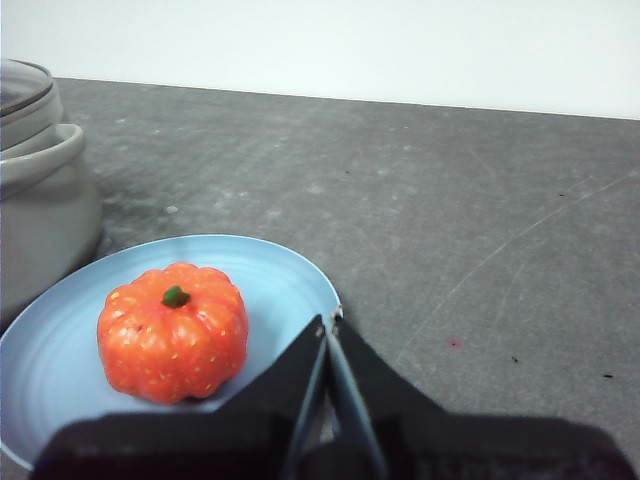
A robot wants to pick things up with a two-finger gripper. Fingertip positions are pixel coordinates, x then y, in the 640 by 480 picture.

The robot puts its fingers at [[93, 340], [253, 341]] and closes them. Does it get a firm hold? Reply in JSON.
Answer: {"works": true}

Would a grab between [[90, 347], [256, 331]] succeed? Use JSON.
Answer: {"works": true}

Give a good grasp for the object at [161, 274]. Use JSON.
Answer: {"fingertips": [[88, 357], [253, 307]]}

